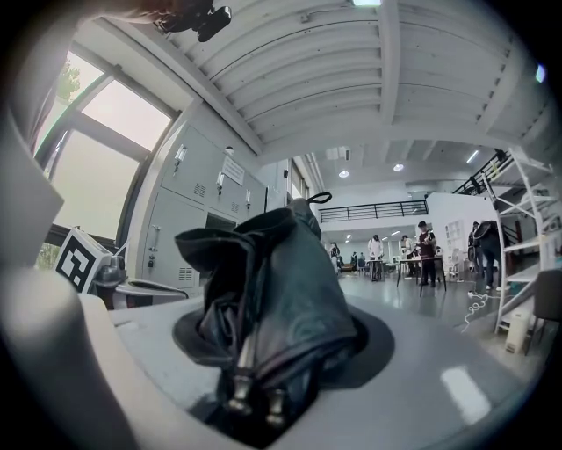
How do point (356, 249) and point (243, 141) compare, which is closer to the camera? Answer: Point (243, 141).
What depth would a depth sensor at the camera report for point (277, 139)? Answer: Around 1.84 m.
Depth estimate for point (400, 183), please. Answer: Around 4.49 m.
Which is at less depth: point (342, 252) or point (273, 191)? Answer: Point (273, 191).
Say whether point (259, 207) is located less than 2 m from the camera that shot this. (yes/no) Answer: Yes.
